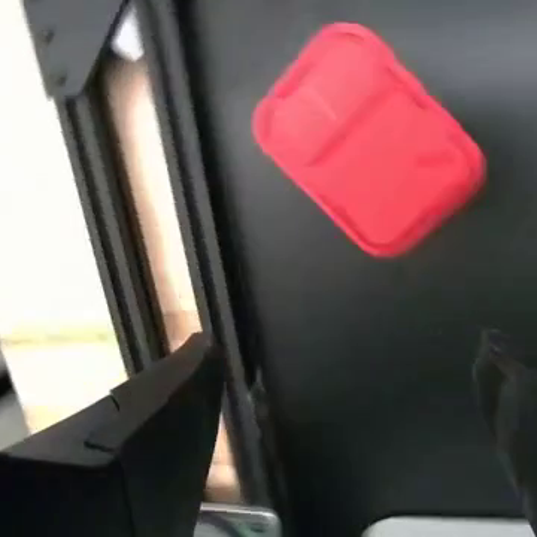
what's the side-to-side gap from the fingers to the red square lid at [369, 137]
Report lengths in centimeters.
Right: 0.9 centimetres
Moving forward 7 centimetres along where it's aimed, does the hand stay short of the red square lid at [369, 137]?
1: Yes 2: No
2
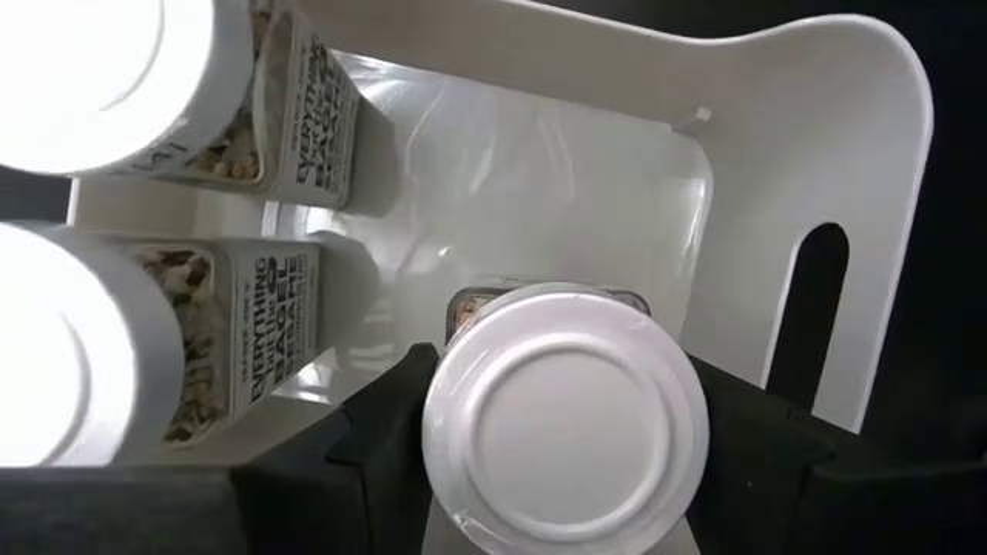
what's the side-to-side gap from the fingers to the white bin at [801, 184]
1: right: 7.4 centimetres 2: left: 7.4 centimetres
1
Moving forward 8 centimetres along where it's aimed, does the hand stay short of the white bin at [801, 184]?
1: No 2: Yes
1
